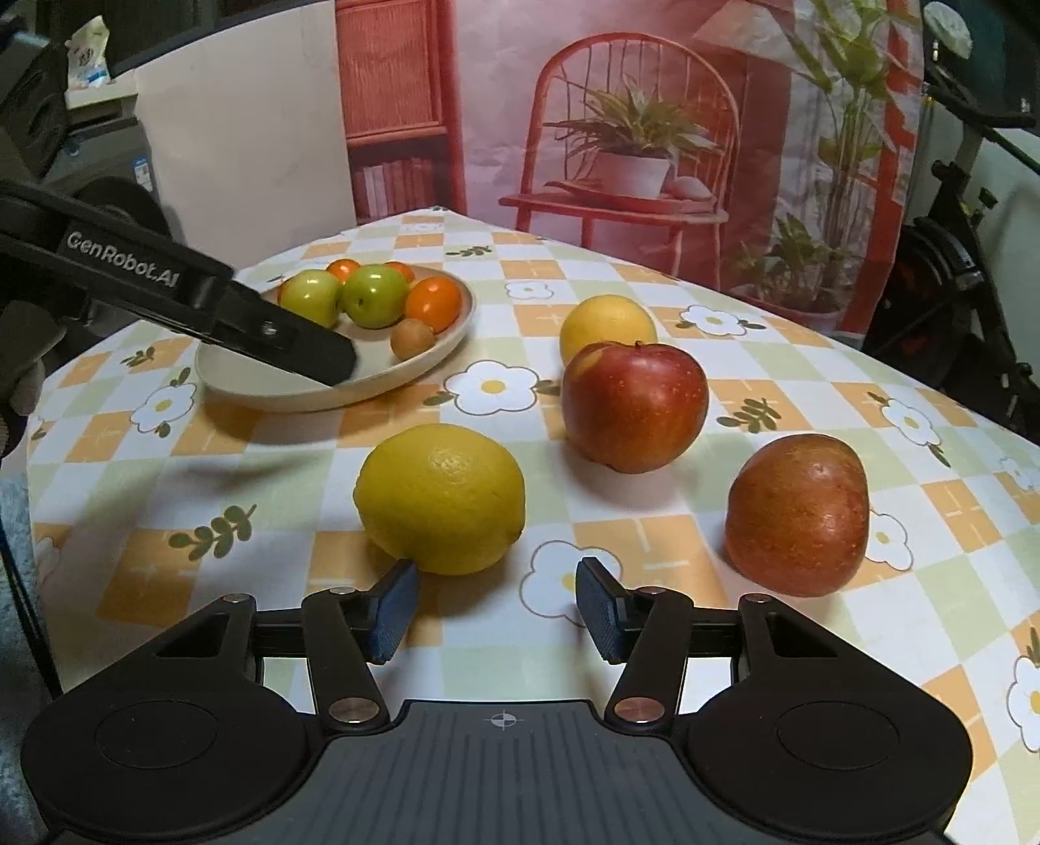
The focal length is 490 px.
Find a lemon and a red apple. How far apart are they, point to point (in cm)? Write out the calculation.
Lemon: at (439, 494), depth ≈ 15.1 cm
Red apple: at (634, 403), depth ≈ 18.7 cm
Difference across the image ≈ 7.9 cm
Depth difference = 18.7 - 15.1 = 3.6 cm
Straight-line distance = sqrt(difference across the image^2 + depth difference^2) = sqrt(7.9^2 + 3.6^2) = 8.7 cm
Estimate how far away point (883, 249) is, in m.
0.805
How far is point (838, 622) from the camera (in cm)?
15.4
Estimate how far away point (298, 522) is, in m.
0.204
